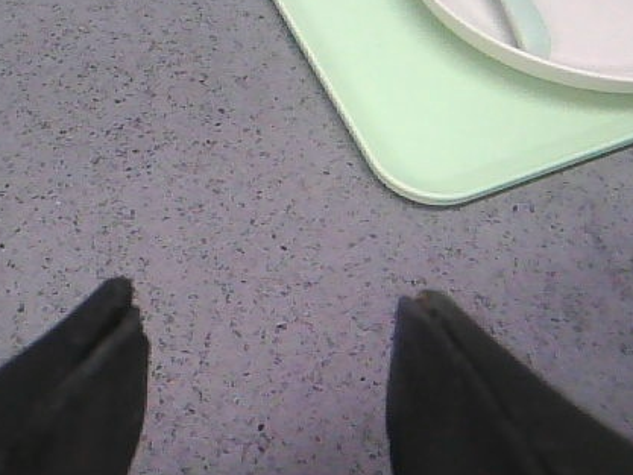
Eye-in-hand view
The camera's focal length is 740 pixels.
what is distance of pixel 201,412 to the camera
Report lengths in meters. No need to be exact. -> I'd estimate 0.30 m.
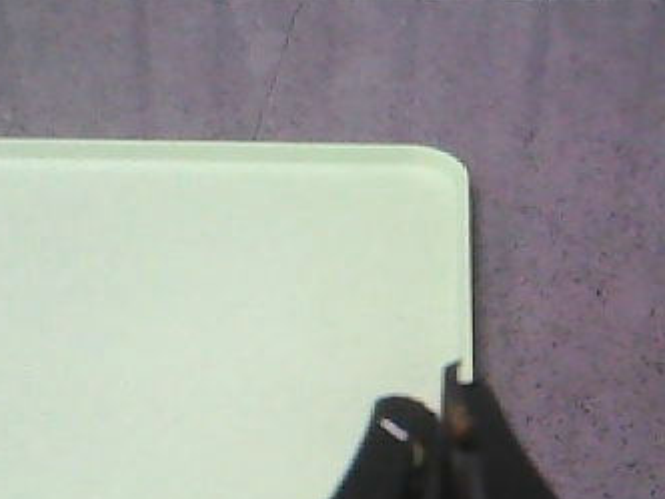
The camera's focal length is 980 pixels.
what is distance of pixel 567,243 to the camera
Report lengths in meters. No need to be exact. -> I'd estimate 0.48 m.
